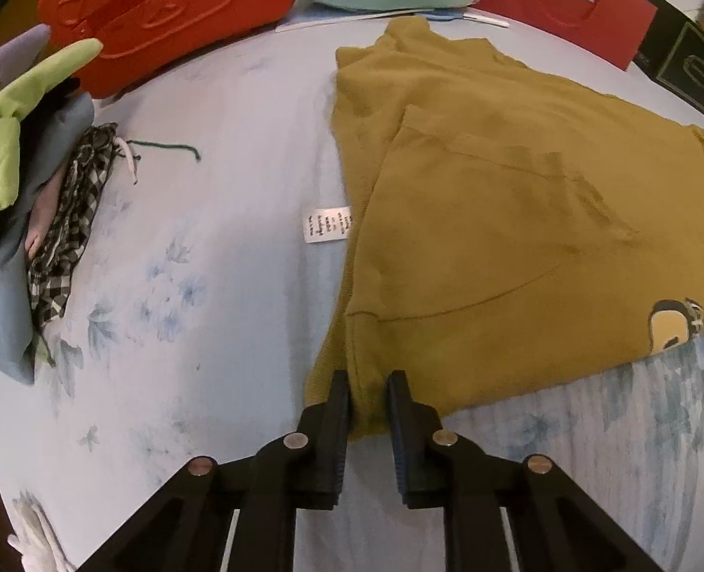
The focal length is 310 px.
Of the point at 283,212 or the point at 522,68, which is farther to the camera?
the point at 522,68

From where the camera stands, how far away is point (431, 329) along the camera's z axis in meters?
0.13

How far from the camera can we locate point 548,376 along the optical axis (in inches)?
4.75

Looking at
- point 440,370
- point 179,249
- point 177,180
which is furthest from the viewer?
point 177,180

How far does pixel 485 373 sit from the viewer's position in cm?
12.3

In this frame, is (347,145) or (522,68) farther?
(522,68)

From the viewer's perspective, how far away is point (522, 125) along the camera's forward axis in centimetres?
16.6

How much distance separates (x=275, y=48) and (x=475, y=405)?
35.2 centimetres

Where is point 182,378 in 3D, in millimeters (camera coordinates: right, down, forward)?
(-88, 46, 141)

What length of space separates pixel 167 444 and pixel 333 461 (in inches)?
4.48

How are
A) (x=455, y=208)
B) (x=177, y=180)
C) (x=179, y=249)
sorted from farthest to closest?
(x=177, y=180) > (x=179, y=249) > (x=455, y=208)

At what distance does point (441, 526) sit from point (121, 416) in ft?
0.59

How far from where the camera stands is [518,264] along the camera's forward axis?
0.14 m

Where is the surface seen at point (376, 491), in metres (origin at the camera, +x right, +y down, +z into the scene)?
(0.010, 0.089, 0.116)

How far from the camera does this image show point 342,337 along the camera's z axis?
13.5 cm

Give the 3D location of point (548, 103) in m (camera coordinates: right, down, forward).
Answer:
(0.154, -0.150, 0.185)

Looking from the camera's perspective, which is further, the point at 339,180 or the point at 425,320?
the point at 339,180

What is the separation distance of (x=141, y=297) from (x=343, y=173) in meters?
0.14

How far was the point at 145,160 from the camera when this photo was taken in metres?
0.21

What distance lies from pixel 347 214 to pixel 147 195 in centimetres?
15.4

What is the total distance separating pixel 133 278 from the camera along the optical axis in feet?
0.54

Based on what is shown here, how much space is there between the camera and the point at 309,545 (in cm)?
10.7

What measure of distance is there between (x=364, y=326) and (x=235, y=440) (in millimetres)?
82
